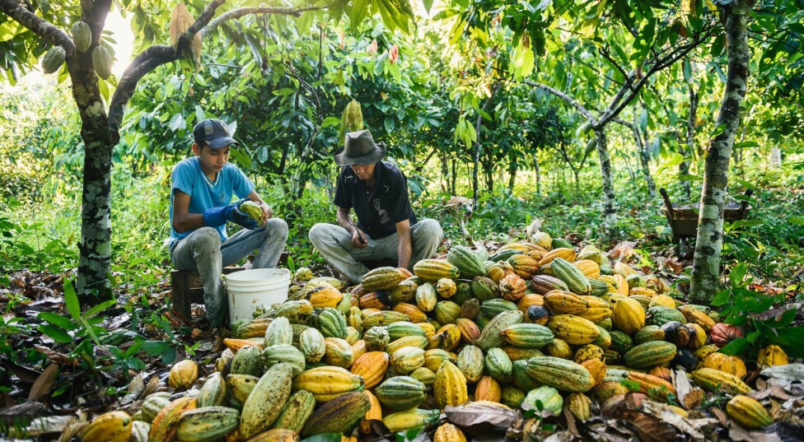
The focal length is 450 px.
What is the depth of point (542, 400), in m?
1.641
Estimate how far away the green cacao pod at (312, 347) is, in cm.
180.9
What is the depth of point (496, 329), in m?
1.988
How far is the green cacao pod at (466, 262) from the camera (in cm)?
236.9
